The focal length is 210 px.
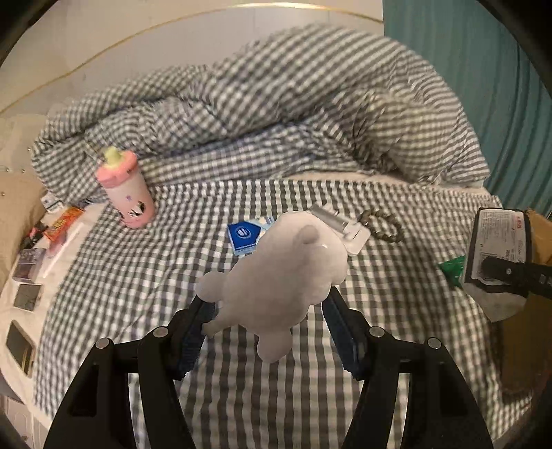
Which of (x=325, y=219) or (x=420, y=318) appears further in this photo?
(x=325, y=219)

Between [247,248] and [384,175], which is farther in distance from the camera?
[384,175]

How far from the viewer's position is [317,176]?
444 millimetres

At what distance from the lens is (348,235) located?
308 mm

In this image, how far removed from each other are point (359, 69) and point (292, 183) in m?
0.27

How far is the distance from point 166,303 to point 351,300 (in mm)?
245

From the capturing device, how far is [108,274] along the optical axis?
28.1 centimetres

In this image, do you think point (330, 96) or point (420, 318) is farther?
point (330, 96)

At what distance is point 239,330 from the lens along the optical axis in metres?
0.23

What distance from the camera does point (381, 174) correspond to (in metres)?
0.46

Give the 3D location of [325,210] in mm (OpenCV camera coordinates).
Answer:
(93, -41, 339)

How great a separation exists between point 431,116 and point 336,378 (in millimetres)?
492

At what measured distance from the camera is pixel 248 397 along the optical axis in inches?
7.06

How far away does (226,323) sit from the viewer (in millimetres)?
104

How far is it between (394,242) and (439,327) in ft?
0.52

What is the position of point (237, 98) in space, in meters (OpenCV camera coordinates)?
(-0.052, -0.234, 0.306)

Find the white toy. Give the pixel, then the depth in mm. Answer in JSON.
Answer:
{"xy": [279, 280], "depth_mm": 96}

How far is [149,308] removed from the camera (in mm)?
249

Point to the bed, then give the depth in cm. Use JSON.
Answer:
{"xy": [137, 276], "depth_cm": 28.4}
